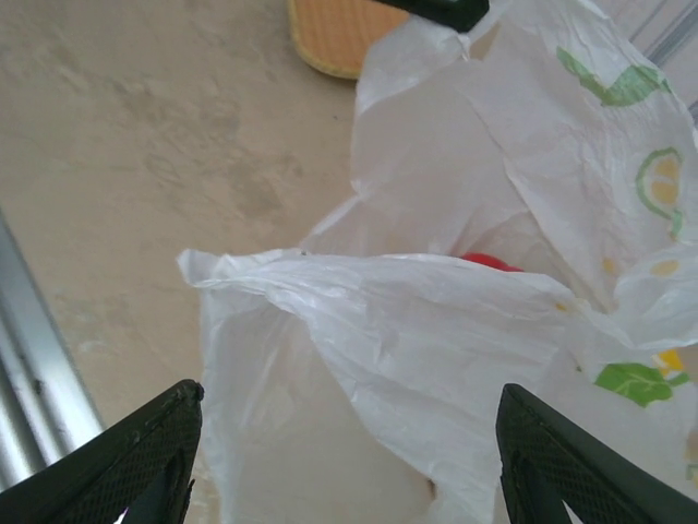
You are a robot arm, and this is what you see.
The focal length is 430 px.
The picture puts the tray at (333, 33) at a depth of 21 inches.
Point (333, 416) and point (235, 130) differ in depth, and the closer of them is point (333, 416).
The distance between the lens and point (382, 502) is 13 inches.
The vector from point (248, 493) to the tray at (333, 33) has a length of 20 inches.
